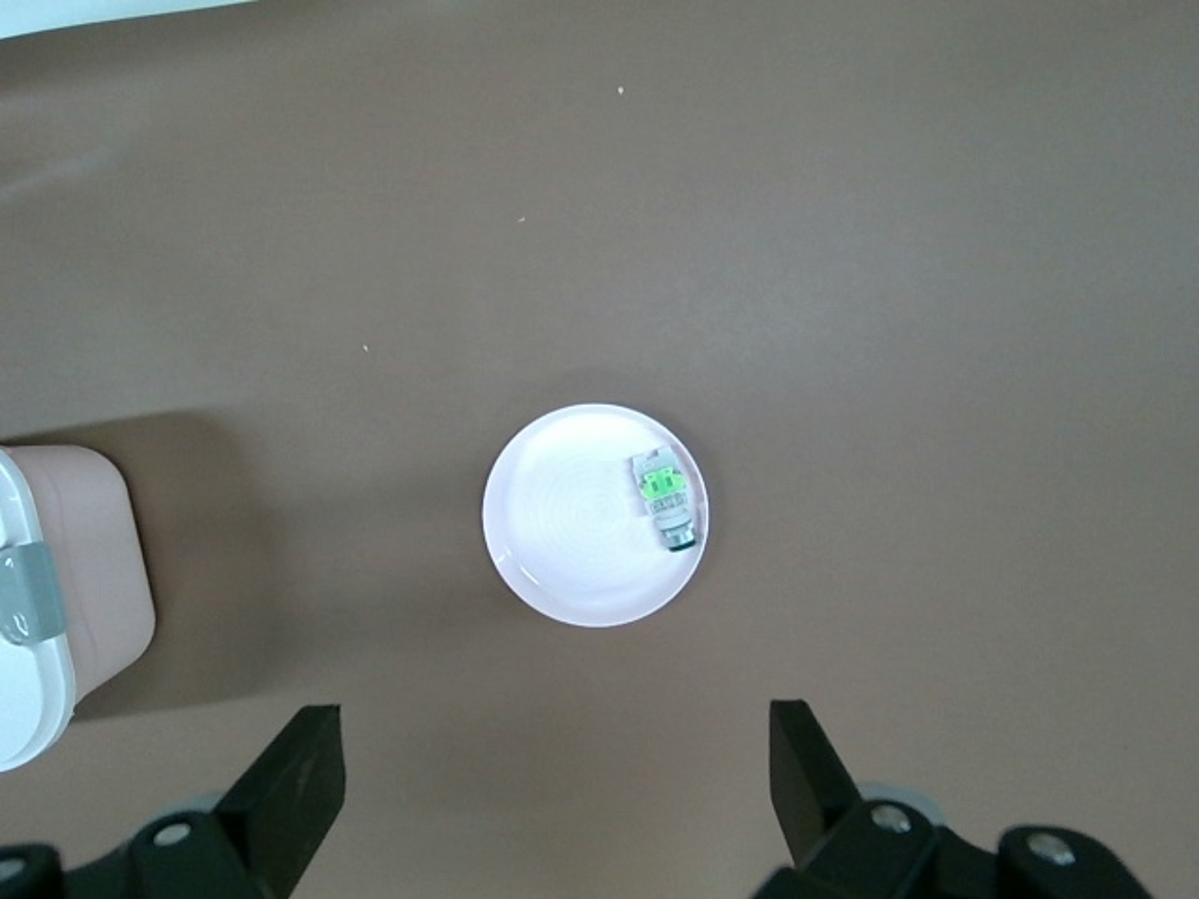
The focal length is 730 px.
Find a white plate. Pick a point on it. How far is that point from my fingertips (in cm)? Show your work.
Where the fingertips would meet: at (556, 716), depth ≈ 16.4 cm
White plate: at (576, 547), depth ≈ 60.6 cm
Forward = object depth − fingertip depth = 60.6 − 16.4 = 44.2 cm
Right of the fingertips ≈ -1.2 cm
Down from the fingertips ≈ 2.0 cm
Distance = √(forward² + right² + down²) = √(44.2² + (-1.2)² + 2.0²) = 44.3 cm
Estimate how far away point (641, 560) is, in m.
0.604
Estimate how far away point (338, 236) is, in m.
0.595
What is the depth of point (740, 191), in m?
0.578
